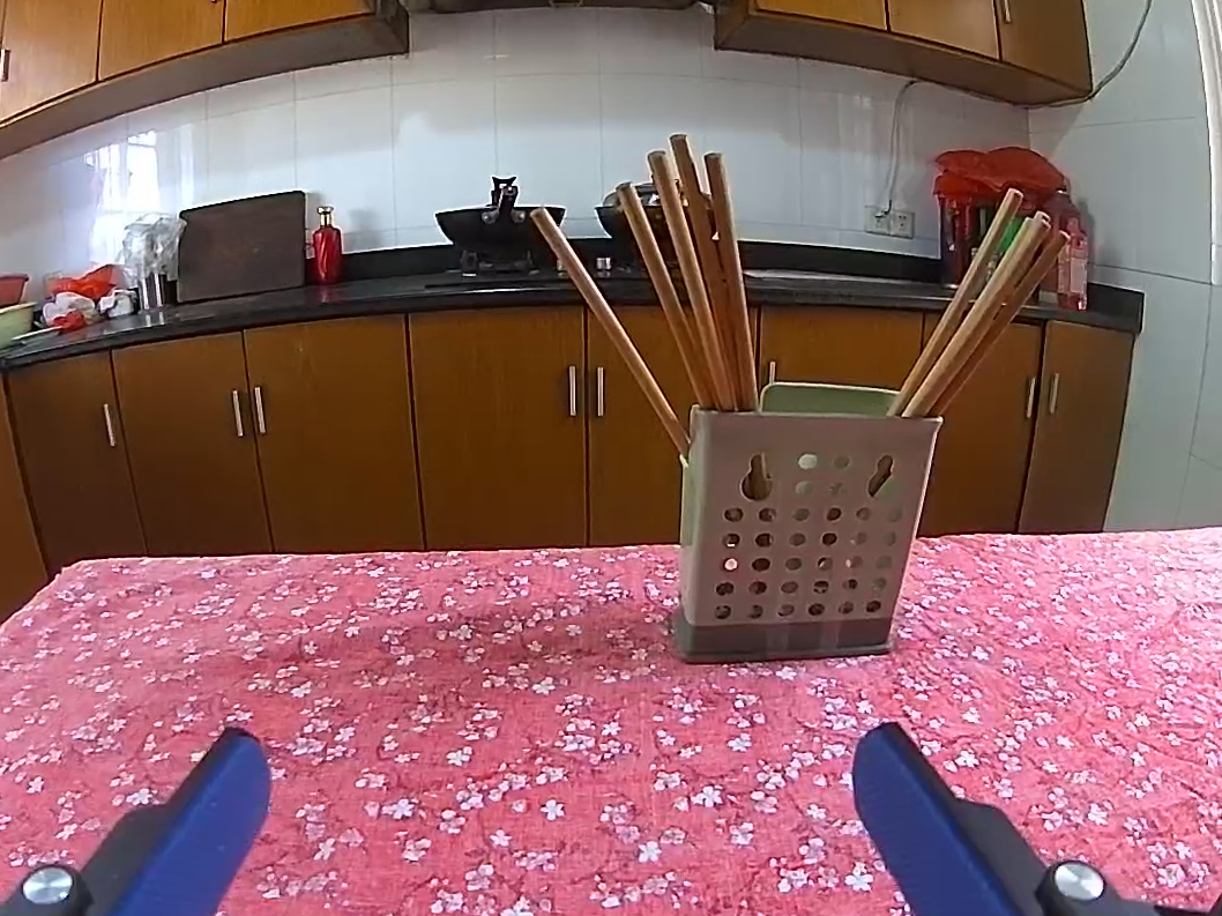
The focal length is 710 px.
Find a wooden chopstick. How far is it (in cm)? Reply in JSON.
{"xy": [565, 262], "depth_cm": 29.0}
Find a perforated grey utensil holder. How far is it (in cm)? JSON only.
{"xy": [802, 491], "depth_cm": 35.0}
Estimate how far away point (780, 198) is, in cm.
187.3
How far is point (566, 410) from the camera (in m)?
1.537
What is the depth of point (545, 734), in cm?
33.3
